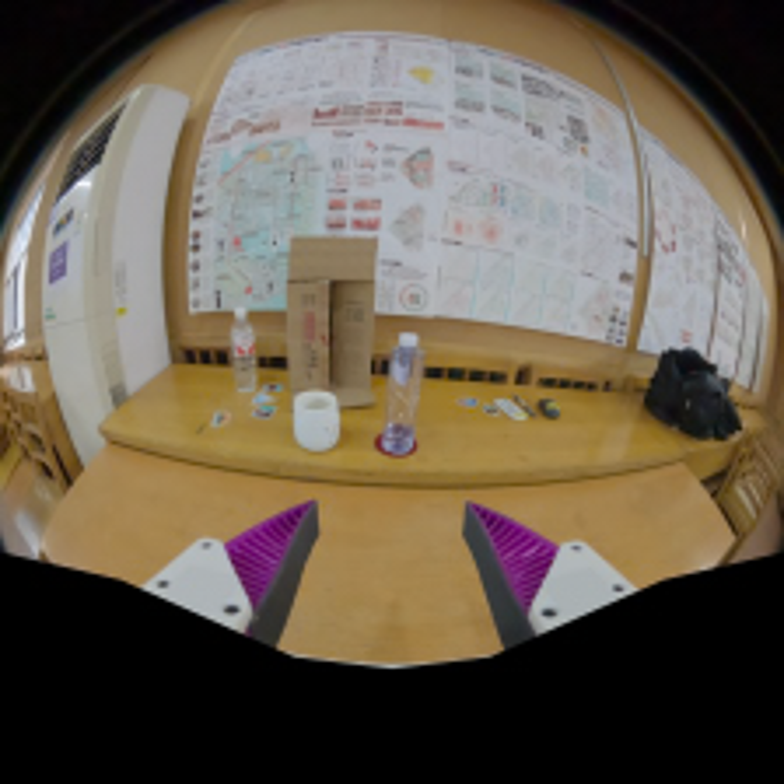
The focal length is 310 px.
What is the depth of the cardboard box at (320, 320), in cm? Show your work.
Physical size ≈ 21.5 cm
Opposite edges: (287, 320), (371, 322)
Apparent size = √((371 − 287)² + (322 − 320)²) = 84 px
Depth = focal length × physical size / apparent size = 310 × 21.5 / 84 = 79.3 cm
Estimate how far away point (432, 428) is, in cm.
70.3
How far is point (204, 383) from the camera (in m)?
0.803
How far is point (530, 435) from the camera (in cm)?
70.1
